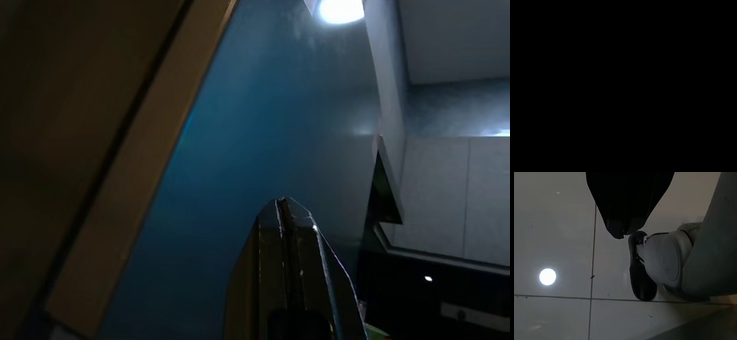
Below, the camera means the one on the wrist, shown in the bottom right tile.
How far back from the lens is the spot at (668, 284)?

29.1cm

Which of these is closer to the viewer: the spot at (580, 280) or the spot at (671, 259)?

the spot at (671, 259)

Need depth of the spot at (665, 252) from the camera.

27.1cm

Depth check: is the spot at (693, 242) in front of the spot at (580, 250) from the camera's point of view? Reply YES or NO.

YES

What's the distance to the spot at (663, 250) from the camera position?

27.5cm

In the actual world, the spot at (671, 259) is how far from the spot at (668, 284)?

4.7cm

